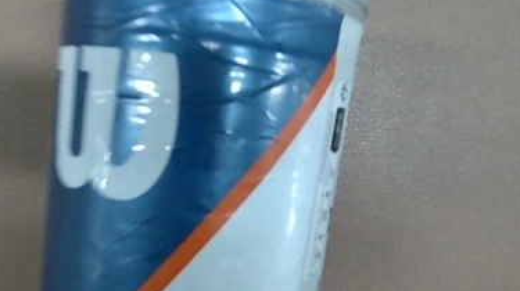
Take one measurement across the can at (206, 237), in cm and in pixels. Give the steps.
Actual size ≈ 6.1 cm
Edges: (48, 225), (324, 247)
Size in pixels = √((324 - 48)² + (247 - 225)²) = 277 px
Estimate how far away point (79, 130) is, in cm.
10.6
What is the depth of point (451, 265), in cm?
18.2
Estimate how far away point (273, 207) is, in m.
0.107
